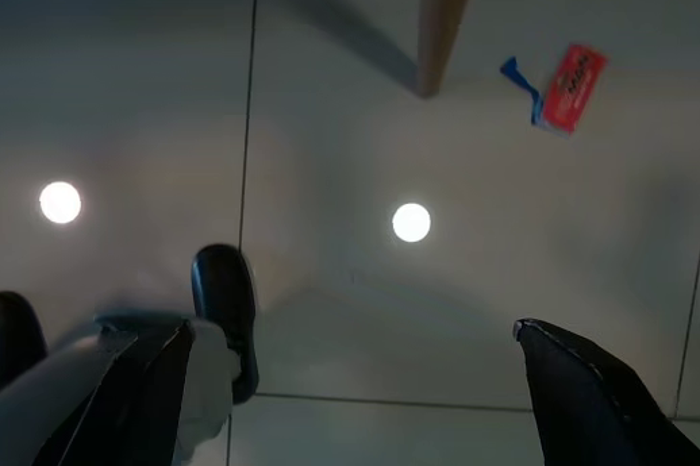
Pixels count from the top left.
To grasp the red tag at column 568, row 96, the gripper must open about 0.047m.
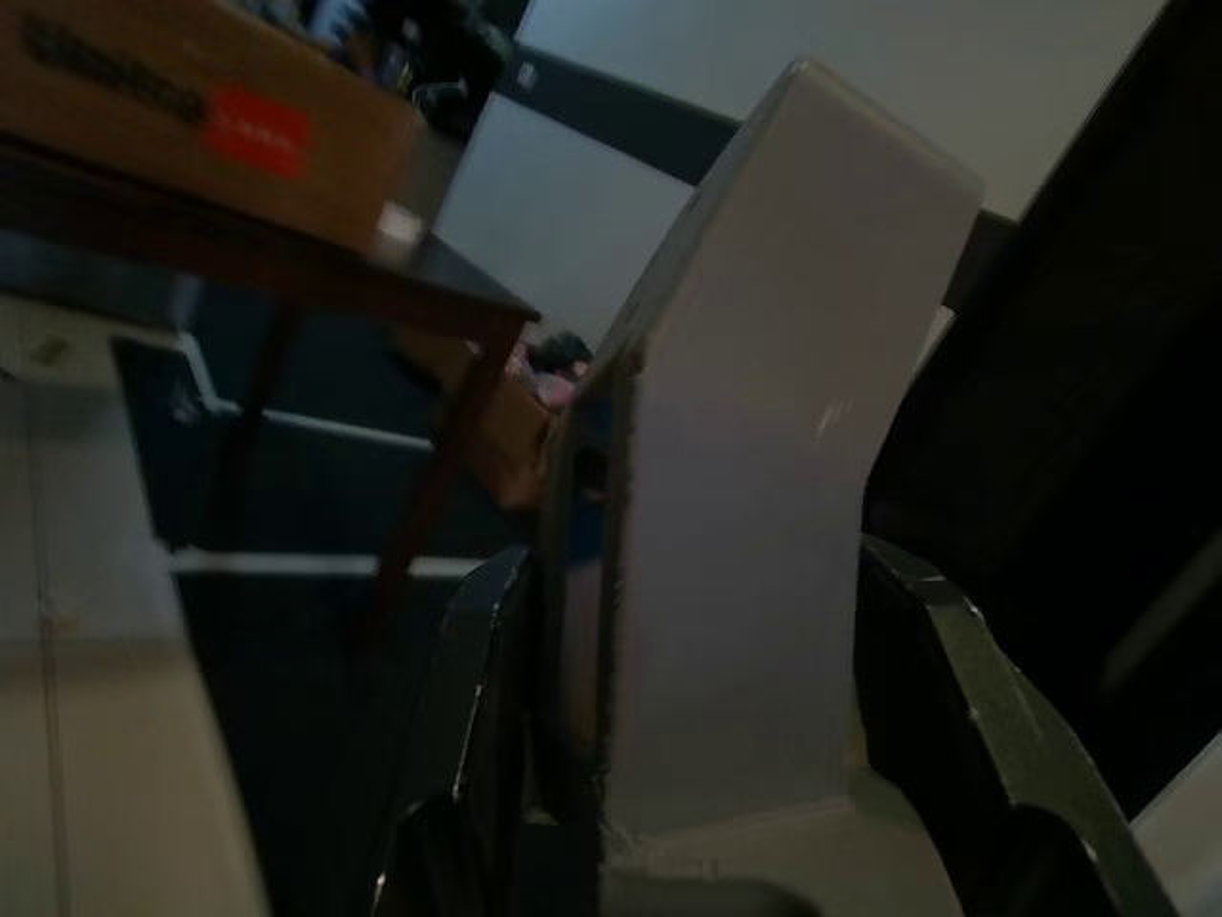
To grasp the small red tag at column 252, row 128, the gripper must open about 0.066m.
